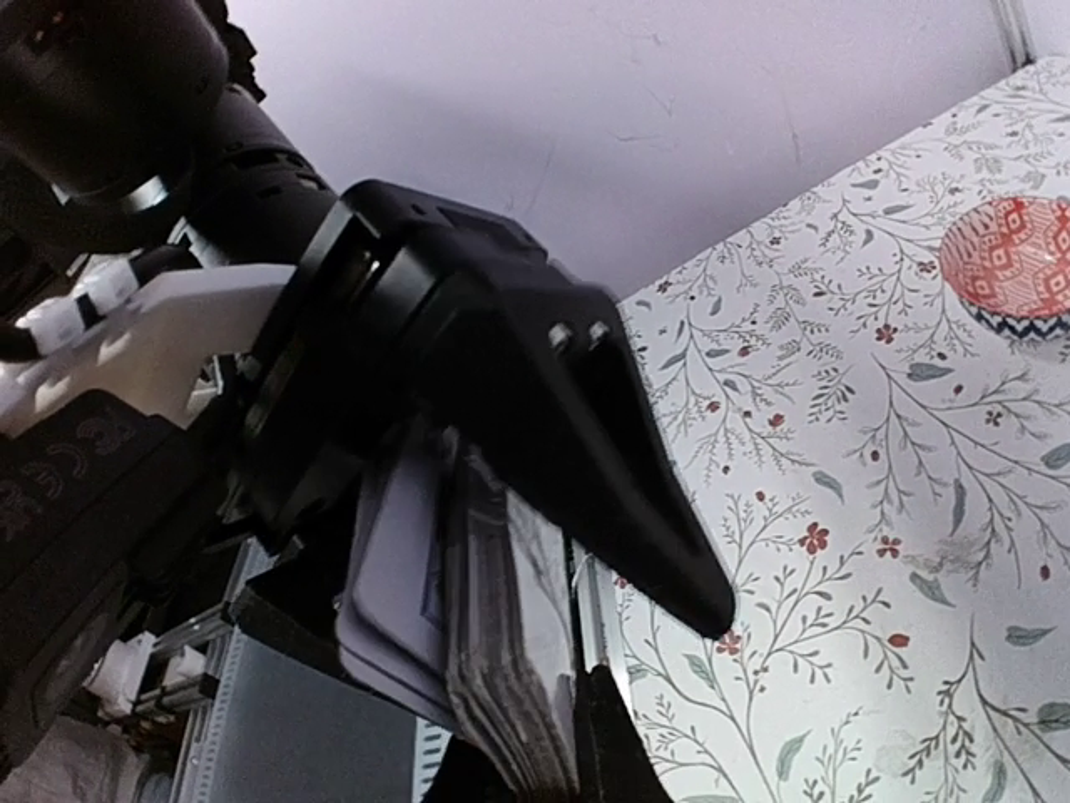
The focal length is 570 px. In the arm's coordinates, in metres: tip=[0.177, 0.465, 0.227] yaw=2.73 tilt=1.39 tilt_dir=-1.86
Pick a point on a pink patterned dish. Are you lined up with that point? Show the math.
Pink patterned dish: at (1012, 260)
Spot straight below the gripper: (545, 690)
Gap right in the image ≈ 0.264 m
Gap up in the image ≈ 0.240 m
Image right, in the arm's axes = (cos(yaw), sin(yaw)) = (cos(2.73), sin(2.73)) = (-0.916, 0.400)
Image up, in the arm's axes = (-sin(yaw), cos(yaw)) = (-0.400, -0.916)
Move = gap right · image right + gap up · image up = 0.264 · (-0.916, 0.400) + 0.240 · (-0.400, -0.916) = (-0.338, -0.114) m
Goal = tip + move = (0.177, 0.465) + (-0.338, -0.114) = (-0.161, 0.351) m
Distance to move = √((-0.338)² + (-0.114)²) = 0.357 m
Lined up (within 0.02 m)? 0.357 ≥ 0.02, so no
